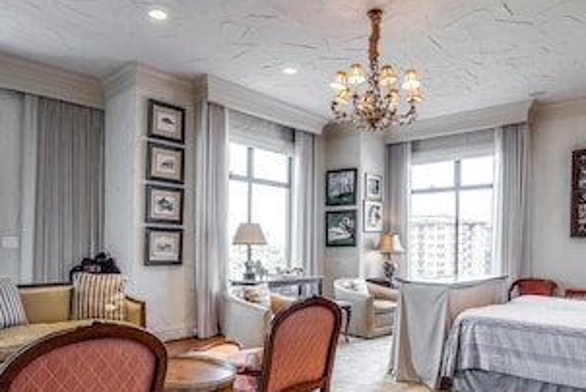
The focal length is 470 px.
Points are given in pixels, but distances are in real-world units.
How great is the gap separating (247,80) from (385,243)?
3399 mm

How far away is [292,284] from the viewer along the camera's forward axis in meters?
6.36

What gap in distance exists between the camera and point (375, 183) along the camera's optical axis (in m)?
7.50

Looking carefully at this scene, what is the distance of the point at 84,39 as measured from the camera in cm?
447

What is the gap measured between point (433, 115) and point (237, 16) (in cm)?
384

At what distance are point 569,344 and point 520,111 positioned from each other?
12.7ft

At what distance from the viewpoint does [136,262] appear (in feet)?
16.6

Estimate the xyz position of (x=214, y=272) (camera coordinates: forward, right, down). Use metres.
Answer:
(5.63, -0.98, 0.98)

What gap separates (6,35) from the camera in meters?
4.38

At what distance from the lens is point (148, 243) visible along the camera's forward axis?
521 cm

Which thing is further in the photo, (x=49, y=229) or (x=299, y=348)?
(x=49, y=229)

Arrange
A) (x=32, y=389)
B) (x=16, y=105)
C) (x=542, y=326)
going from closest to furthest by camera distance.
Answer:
(x=32, y=389) → (x=542, y=326) → (x=16, y=105)

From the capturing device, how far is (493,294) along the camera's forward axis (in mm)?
4559

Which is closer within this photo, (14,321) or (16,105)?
(14,321)

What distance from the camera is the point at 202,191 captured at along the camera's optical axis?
5.64 m

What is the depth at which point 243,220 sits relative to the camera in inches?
265

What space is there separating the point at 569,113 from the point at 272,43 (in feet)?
13.3

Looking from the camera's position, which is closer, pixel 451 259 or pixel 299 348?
pixel 299 348

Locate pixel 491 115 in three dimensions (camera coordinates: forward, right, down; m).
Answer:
(6.54, 2.67, -1.03)

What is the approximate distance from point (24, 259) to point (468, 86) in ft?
17.7

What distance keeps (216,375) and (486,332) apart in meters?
2.40

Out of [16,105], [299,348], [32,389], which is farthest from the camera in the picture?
[16,105]

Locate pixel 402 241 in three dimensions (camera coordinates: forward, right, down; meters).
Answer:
(7.50, 1.74, 0.79)
